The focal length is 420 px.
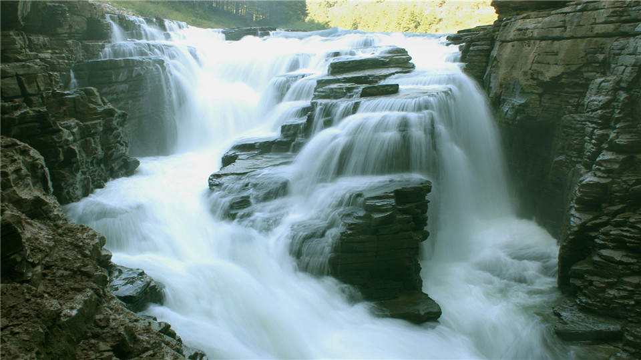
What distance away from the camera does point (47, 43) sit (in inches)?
457

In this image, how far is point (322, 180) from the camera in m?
8.27

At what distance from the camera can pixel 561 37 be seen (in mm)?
8484

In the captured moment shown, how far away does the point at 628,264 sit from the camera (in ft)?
20.0

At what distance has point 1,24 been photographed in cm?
738

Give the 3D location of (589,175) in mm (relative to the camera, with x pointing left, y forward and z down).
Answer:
(-4450, 6980, -72)

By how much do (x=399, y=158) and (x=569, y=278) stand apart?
11.5 ft

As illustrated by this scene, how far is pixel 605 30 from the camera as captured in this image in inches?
304

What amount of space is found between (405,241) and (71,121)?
21.3 ft

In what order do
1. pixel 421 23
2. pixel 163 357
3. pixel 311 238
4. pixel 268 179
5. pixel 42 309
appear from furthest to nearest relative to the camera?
pixel 421 23 > pixel 268 179 > pixel 311 238 > pixel 163 357 > pixel 42 309

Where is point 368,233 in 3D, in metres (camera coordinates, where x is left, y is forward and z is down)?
(-0.74, 6.48, 0.81)

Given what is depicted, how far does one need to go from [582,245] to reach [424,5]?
1141 inches

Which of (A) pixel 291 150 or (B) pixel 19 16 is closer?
(B) pixel 19 16

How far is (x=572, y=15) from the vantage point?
8289mm

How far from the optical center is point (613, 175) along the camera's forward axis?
6.68 meters

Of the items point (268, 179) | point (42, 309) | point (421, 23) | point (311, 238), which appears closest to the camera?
point (42, 309)

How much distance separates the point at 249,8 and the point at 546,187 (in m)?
30.6

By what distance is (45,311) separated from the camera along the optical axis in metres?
2.65

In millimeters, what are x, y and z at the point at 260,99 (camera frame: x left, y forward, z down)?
(1931, 13656, -2600)

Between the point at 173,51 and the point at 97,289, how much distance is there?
13.2m

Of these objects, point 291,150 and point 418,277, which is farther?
point 291,150

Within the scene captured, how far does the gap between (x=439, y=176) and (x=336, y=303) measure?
3542 mm

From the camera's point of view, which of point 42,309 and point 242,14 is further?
point 242,14
